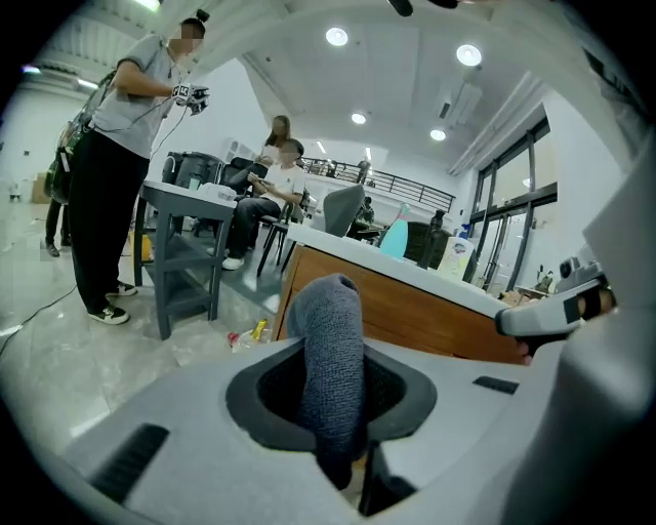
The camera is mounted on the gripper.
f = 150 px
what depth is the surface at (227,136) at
229.0 centimeters.
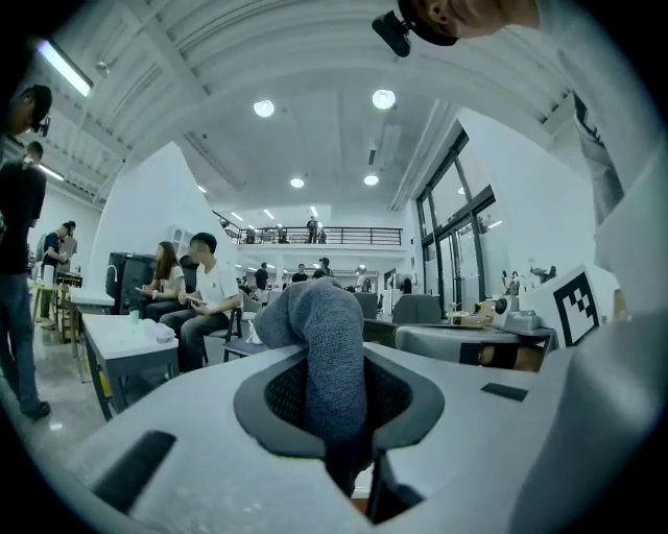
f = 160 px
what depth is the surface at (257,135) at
326.9 centimeters.
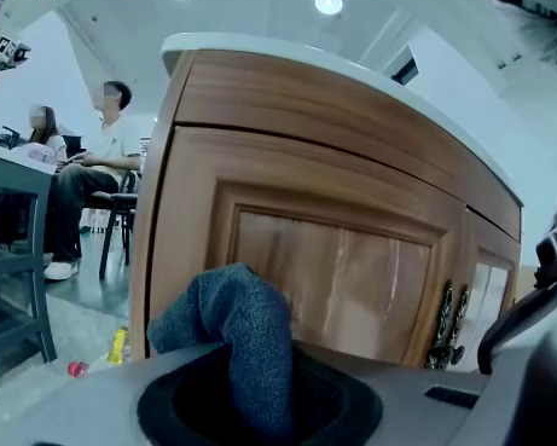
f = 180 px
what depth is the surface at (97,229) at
281.2 centimeters.
